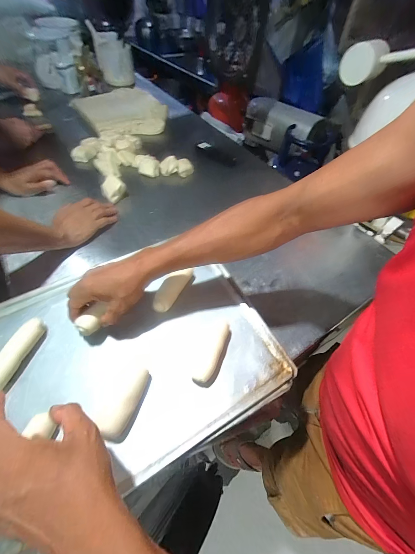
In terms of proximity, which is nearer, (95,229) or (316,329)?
(316,329)

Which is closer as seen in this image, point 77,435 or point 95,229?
point 77,435

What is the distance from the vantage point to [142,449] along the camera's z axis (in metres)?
0.310

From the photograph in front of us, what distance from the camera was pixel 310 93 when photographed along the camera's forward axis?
4.031 feet

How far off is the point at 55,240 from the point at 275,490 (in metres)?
0.755

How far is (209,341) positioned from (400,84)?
2.702 feet

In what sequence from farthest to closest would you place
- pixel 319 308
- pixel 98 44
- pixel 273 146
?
pixel 273 146 > pixel 98 44 > pixel 319 308

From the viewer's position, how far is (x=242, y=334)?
0.413m

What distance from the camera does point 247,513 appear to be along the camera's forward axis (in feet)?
2.995

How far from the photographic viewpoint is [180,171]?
0.781 metres

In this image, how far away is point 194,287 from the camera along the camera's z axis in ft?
1.512

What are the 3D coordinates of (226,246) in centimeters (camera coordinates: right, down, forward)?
(2.8, -4.4, 34.8)

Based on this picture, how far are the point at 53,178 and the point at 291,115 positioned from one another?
3.894 feet

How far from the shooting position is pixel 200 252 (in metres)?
0.351

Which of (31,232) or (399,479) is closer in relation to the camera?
(399,479)

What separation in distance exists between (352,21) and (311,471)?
4.666 ft

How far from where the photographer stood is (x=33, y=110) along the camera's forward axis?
0.938 m

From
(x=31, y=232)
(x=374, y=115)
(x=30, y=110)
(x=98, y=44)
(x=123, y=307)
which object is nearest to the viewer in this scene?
(x=123, y=307)

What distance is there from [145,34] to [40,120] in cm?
175.1

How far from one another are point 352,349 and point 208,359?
8.10 inches

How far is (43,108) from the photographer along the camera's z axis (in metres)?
0.936

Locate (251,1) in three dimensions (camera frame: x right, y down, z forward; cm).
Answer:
(15.8, -98.0, 86.0)

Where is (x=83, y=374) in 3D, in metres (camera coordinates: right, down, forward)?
(-0.186, 0.146, 0.363)
